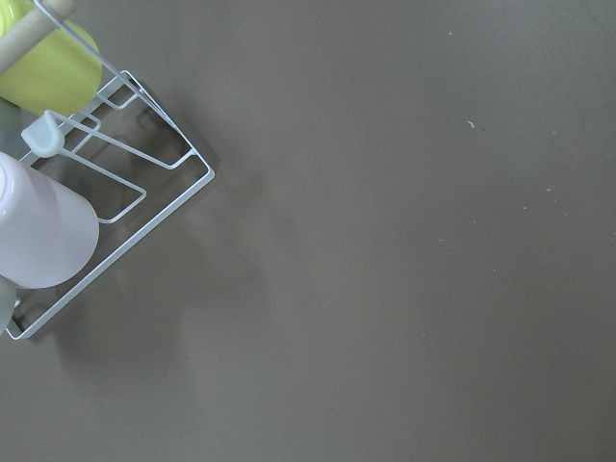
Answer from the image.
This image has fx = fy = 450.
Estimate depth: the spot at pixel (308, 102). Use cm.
40.6cm
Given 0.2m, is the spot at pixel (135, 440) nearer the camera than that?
No
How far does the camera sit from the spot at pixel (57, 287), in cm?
39.9cm
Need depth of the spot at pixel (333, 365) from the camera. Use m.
0.373m
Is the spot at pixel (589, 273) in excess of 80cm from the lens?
No
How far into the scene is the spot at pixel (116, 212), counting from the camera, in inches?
16.0in
